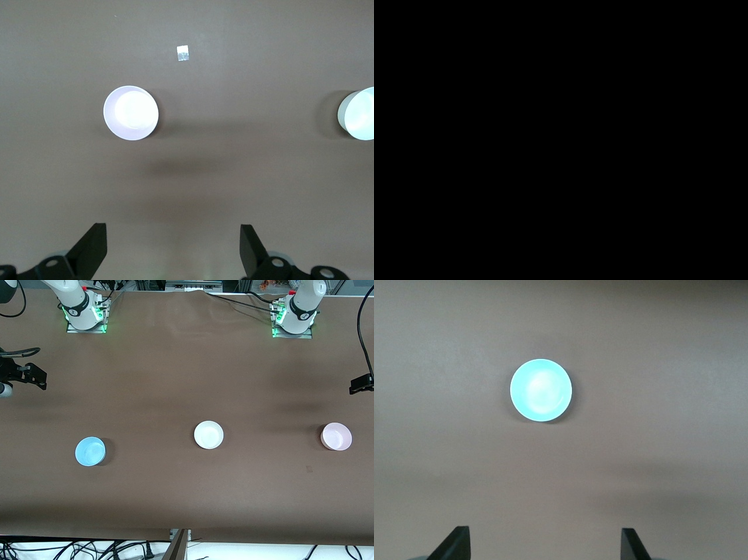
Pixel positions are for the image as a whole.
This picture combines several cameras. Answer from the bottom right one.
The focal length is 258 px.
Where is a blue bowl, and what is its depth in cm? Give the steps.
Position in the image: (541, 390)
Edges: (510, 390), (572, 390)
Span in the image = 572 - 510 = 62 px
Actual span ≈ 12.2 cm
Depth = focal length · actual span / span in the image = 258 · 12.2 / 62 = 50.8 cm
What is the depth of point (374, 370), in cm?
53.1
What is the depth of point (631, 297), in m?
0.512
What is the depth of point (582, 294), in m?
0.511
